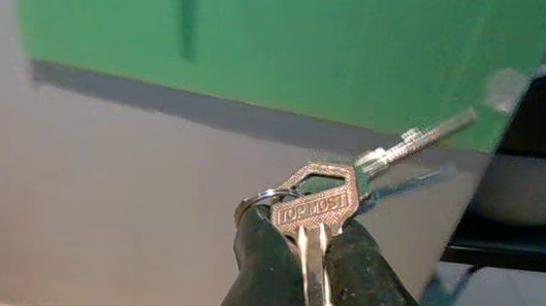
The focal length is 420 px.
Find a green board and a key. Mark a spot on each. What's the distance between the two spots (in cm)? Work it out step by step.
Green board: pixel (383, 49), depth ≈ 47.1 cm
Key: pixel (310, 219), depth ≈ 8.9 cm
Offset across the image ≈ 21.8 cm
Depth offset = 47.1 − 8.9 = 38.2 cm
Distance = √(offset across the image² + depth offset²) = √(21.8² + 38.2²) = 44.0 cm
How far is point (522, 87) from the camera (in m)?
0.474
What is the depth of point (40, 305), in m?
0.846
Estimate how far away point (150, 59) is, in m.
0.517
